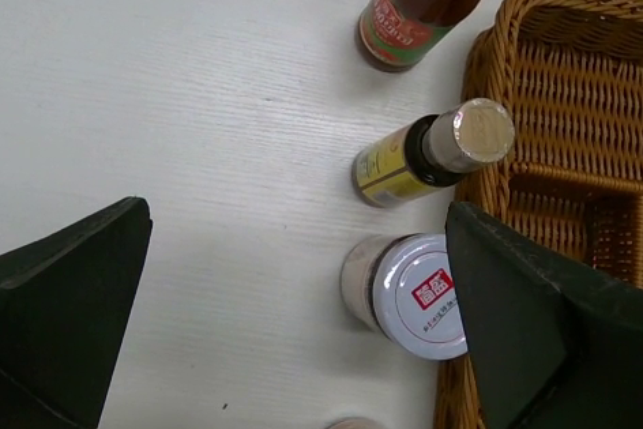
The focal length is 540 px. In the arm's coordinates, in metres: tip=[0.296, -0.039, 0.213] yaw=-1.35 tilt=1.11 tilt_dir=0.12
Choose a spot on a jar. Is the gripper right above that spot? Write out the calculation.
Jar: at (395, 279)
Spot straight below the gripper: (248, 243)
Gap right in the image ≈ 0.066 m
Gap up in the image ≈ -0.021 m
Image right, in the arm's axes = (cos(yaw), sin(yaw)) = (cos(-1.35), sin(-1.35)) = (0.219, -0.976)
Image up, in the arm's axes = (-sin(yaw), cos(yaw)) = (0.976, 0.219)
Move = gap right · image right + gap up · image up = 0.066 · (0.219, -0.976) + (-0.021) · (0.976, 0.219) = (-0.006, -0.069) m
Goal = tip + move = (0.296, -0.039) + (-0.006, -0.069) = (0.290, -0.108) m
Distance to move = √((-0.006)² + (-0.069)²) = 0.069 m
Lined up (within 0.02 m)? 0.069 ≥ 0.02, so no
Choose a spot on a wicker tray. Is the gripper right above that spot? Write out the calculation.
Wicker tray: at (631, 93)
Spot straight below the gripper: (248, 243)
Gap right in the image ≈ 0.283 m
Gap up in the image ≈ 0.114 m
Image right, in the arm's axes = (cos(yaw), sin(yaw)) = (cos(-1.35), sin(-1.35)) = (0.219, -0.976)
Image up, in the arm's axes = (-sin(yaw), cos(yaw)) = (0.976, 0.219)
Move = gap right · image right + gap up · image up = 0.283 · (0.219, -0.976) + 0.114 · (0.976, 0.219) = (0.173, -0.251) m
Goal = tip + move = (0.296, -0.039) + (0.173, -0.251) = (0.469, -0.290) m
Distance to move = √(0.173² + (-0.251)²) = 0.305 m
Lined up (within 0.02 m)? 0.305 ≥ 0.02, so no
